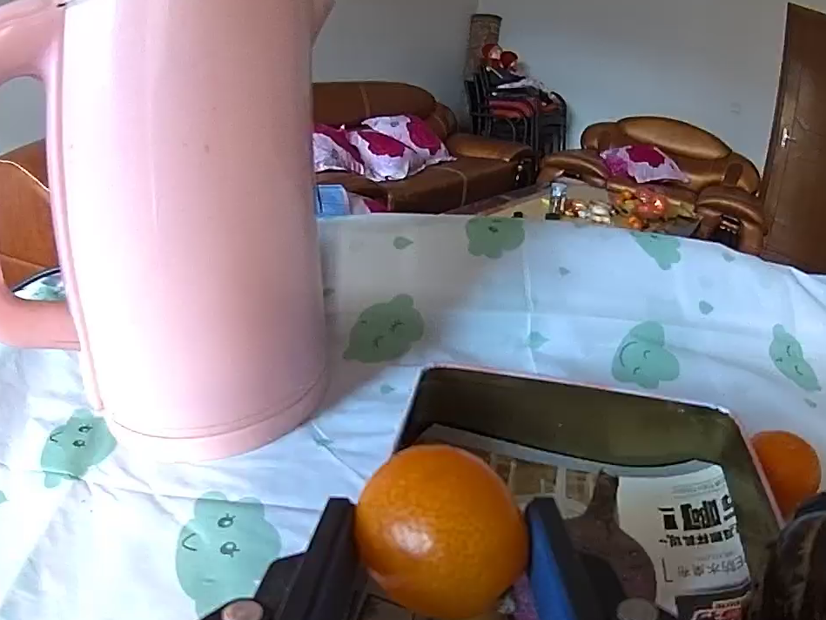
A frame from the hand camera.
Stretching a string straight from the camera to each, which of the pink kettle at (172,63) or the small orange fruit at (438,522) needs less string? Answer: The small orange fruit
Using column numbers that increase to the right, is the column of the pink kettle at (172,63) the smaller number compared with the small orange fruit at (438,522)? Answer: Yes
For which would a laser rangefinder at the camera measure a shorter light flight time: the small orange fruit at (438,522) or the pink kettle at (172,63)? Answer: The small orange fruit
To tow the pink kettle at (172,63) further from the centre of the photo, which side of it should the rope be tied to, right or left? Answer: Left
